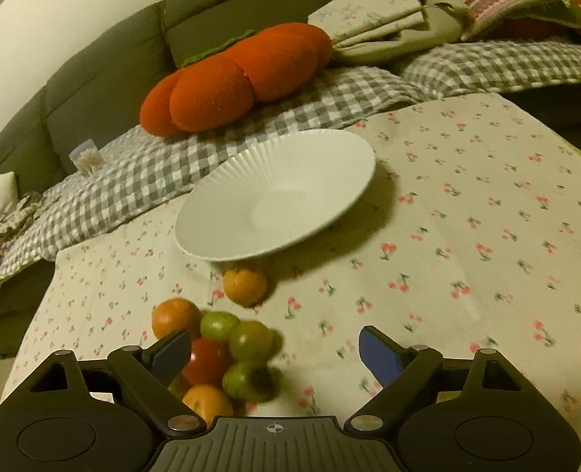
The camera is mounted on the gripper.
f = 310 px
Please tell me the depth of point (141,288) as seen from the camera.
Estimated at 32.3 centimeters.
Point (466,312) to point (381,178), how far?
Somewhere around 17.5 centimeters.
How much greater is the camera distance to point (210,143) than to point (466,312)?
My estimate is 27.4 centimeters.
Is point (240,249) nearer the camera than point (326,168), or is it the reverse?
Looks like point (240,249).
What's the depth to point (420,116)?
Depth: 35.5 centimeters.
